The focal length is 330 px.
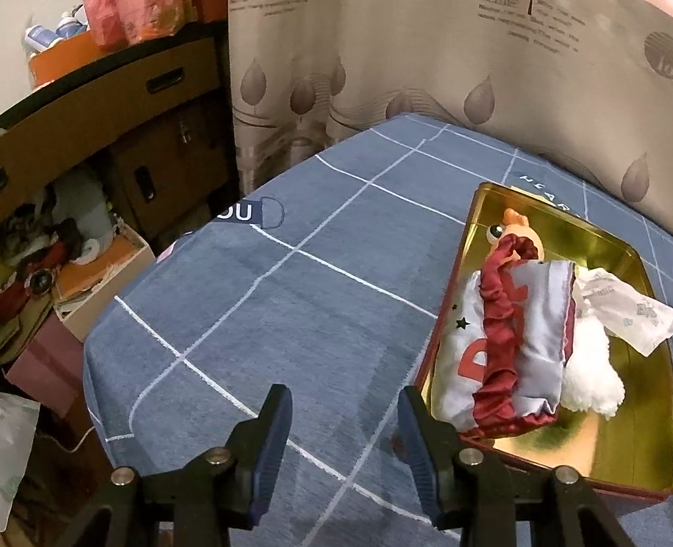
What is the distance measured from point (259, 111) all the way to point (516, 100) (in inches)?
17.96

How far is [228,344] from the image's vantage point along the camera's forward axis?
0.647 ft

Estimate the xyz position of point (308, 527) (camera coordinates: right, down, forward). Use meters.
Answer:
(-0.014, 0.118, 0.120)

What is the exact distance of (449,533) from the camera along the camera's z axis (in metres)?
0.116

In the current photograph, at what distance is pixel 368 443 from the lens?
0.506 ft

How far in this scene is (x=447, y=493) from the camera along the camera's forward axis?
62 millimetres

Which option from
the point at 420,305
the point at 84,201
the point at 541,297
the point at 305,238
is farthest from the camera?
the point at 84,201

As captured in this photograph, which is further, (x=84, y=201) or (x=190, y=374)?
(x=84, y=201)

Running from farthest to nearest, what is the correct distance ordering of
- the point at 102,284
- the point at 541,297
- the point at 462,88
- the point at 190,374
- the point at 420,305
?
the point at 102,284
the point at 462,88
the point at 420,305
the point at 190,374
the point at 541,297

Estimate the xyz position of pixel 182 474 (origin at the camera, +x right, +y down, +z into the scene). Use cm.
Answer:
(-3.9, 4.9, 6.4)

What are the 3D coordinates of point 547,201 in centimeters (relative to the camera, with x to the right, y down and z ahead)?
(26.4, -9.7, 34.7)

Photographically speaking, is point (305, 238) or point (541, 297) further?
point (305, 238)

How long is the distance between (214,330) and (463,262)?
165 millimetres

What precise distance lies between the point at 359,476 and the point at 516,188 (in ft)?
1.236

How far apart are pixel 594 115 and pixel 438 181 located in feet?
0.990

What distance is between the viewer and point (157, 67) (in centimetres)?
50.2

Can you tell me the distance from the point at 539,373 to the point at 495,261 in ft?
0.235

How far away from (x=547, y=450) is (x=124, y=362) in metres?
0.275

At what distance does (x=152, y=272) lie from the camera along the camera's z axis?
237 millimetres

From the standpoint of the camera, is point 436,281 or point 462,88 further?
point 462,88

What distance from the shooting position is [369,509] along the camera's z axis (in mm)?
128

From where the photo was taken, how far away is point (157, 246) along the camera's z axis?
75.3 centimetres

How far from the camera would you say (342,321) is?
0.214 metres
